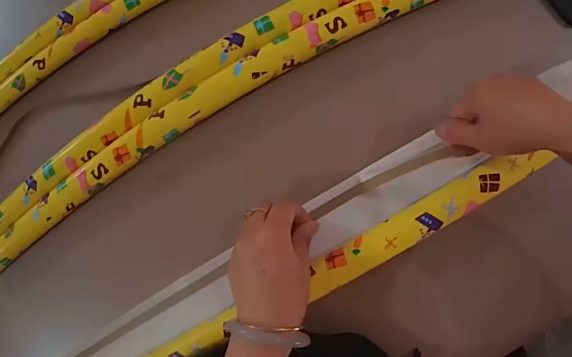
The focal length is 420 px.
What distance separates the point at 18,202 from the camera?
393 mm

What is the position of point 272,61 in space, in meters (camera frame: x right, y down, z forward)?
(-0.014, -0.106, 0.368)

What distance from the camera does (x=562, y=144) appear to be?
24.3 cm

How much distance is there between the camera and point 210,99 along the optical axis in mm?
375

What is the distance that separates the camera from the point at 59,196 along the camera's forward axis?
39.0 centimetres

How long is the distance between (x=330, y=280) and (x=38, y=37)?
1.366 feet

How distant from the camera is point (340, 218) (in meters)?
0.38

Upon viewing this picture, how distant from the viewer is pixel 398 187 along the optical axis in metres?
0.37

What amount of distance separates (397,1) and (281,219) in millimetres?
226

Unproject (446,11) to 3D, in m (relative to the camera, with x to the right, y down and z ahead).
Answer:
(0.150, -0.167, 0.363)

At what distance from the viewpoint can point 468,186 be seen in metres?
0.34

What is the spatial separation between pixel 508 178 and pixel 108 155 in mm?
370

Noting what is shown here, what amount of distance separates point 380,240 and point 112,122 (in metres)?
0.28

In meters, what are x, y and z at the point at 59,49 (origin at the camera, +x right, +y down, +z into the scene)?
(-0.250, -0.147, 0.399)

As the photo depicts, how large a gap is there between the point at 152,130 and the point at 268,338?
21.6 cm

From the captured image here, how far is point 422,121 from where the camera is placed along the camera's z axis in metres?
0.36

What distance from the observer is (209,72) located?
0.37 meters
